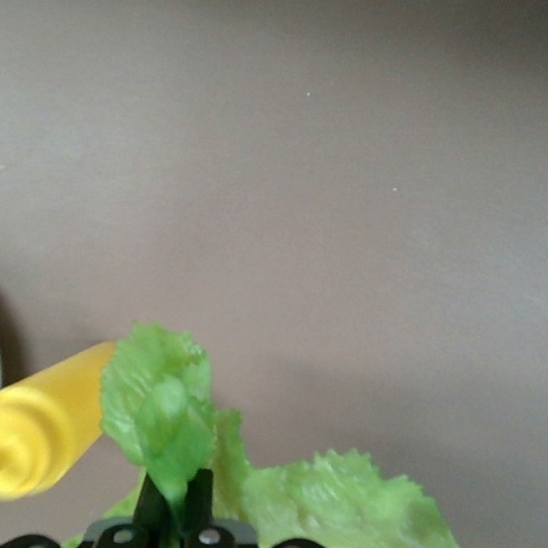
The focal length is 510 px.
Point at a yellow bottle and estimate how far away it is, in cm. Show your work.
Location: (33, 430)
Endpoints: (14, 385), (58, 479)
Apparent size = sqrt((58 - 14)^2 + (479 - 385)^2) = 104 px
Actual size ≈ 4.5 cm
Distance = focal length * actual size / apparent size = 510 * 4.5 / 104 = 22.1 cm
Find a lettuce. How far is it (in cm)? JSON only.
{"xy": [332, 500], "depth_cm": 16.8}
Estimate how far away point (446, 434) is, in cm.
33.1
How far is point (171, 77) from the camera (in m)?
0.33
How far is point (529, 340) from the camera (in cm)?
32.0
